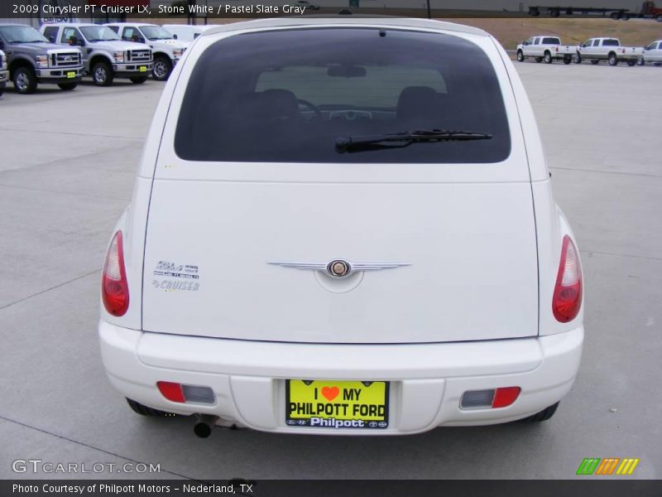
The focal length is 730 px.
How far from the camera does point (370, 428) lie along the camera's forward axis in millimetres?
2668

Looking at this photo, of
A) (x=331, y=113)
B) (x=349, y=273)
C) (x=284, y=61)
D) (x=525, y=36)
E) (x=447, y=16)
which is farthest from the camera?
(x=525, y=36)

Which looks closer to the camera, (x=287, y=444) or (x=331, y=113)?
(x=287, y=444)

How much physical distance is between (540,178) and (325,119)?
34.8 inches

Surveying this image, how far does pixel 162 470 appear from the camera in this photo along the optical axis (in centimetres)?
311

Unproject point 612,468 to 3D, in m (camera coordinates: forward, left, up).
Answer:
(3.16, -1.22, -0.95)

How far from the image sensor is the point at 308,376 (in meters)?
2.56

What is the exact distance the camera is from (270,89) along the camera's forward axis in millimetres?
3195

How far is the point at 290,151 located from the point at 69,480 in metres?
1.65

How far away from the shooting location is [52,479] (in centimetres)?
306

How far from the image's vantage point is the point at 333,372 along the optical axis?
2.55 metres

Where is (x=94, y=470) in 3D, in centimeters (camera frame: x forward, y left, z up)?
(311, 100, -94)

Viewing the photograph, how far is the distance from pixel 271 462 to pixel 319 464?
21 cm

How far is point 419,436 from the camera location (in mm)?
3383

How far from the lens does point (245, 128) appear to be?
2875mm

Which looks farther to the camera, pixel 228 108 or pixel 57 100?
pixel 57 100

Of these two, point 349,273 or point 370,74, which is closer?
point 349,273

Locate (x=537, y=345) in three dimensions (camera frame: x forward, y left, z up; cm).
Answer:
(270, -76, -35)

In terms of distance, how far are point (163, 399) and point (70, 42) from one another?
74.2 feet

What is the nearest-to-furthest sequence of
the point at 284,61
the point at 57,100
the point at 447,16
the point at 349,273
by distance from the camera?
1. the point at 349,273
2. the point at 284,61
3. the point at 57,100
4. the point at 447,16

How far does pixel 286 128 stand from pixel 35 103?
53.8 feet

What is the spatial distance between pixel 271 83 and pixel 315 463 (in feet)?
5.80

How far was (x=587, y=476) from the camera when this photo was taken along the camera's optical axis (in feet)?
10.2
